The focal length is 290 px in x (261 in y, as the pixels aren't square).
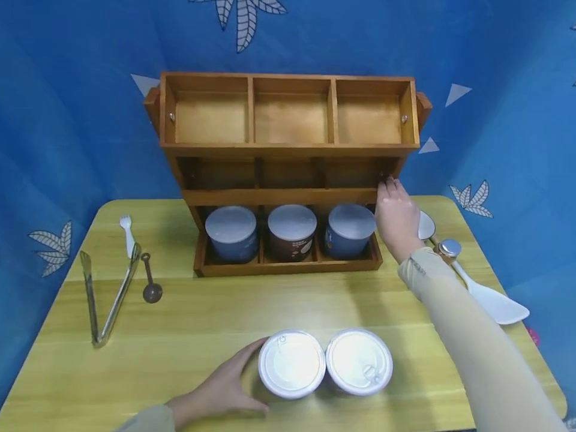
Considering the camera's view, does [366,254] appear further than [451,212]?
No

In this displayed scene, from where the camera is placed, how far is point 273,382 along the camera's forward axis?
435 millimetres

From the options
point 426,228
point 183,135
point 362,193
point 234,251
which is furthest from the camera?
point 426,228

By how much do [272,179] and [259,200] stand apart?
10.0 cm

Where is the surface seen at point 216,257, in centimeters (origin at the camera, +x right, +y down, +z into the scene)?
(-16.2, 10.5, 66.8)

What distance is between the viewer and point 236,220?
624 mm

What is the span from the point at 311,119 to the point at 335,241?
30.8 cm

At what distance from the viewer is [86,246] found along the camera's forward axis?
2.364ft

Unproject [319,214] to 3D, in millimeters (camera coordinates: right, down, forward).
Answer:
(83, -5, 758)

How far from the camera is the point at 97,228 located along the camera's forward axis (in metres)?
0.753

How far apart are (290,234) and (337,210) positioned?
0.124 m

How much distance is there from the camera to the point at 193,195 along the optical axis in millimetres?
538

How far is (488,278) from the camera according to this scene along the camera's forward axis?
2.226ft

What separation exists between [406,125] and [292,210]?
298 millimetres

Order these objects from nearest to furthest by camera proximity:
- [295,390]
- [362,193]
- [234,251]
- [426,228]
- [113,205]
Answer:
[295,390] → [362,193] → [234,251] → [426,228] → [113,205]

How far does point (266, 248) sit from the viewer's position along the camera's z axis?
69.5 centimetres

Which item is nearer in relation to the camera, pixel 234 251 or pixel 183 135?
pixel 183 135

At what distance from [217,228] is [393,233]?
0.352 metres

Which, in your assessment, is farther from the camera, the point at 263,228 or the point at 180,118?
the point at 263,228

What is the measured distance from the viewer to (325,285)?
0.656 metres

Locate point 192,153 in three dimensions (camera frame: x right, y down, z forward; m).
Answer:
(-0.160, -0.117, 0.496)

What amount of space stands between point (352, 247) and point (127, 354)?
1.664 feet

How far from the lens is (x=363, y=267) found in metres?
0.674
